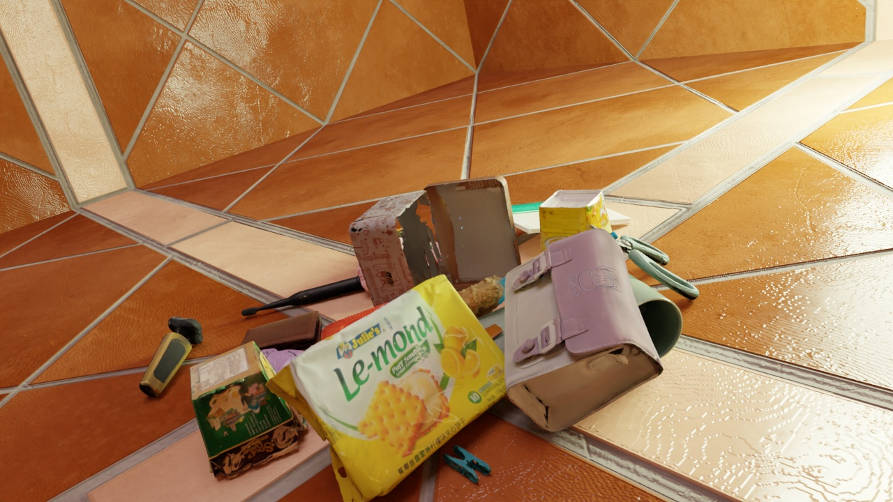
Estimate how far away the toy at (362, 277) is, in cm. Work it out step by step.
Edge pixels: (358, 276), (438, 243)
Actual span: about 14.6 cm
Apparent span = sqrt((438 - 358)^2 + (276 - 243)^2) = 87 px
Focal length: about 640 px
Depth = focal length * actual span / apparent span = 640 * 14.6 / 87 = 107.4 cm
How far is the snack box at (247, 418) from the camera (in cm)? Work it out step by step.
Edge pixels: (220, 354), (266, 463)
Actual span: about 13.6 cm
Apparent span = sqrt((266 - 220)^2 + (463 - 354)^2) = 118 px
Depth = focal length * actual span / apparent span = 640 * 13.6 / 118 = 73.8 cm
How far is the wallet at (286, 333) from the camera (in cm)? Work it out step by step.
Edge pixels: (241, 344), (320, 323)
Actual span: about 12.3 cm
Apparent span = sqrt((320 - 241)^2 + (344 - 323)^2) = 82 px
Depth = focal length * actual span / apparent span = 640 * 12.3 / 82 = 96.0 cm
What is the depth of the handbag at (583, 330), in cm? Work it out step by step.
Edge pixels: (540, 253), (596, 410)
Actual span: about 18.1 cm
Apparent span = sqrt((596 - 540)^2 + (410 - 253)^2) = 167 px
Depth = focal length * actual span / apparent span = 640 * 18.1 / 167 = 69.4 cm
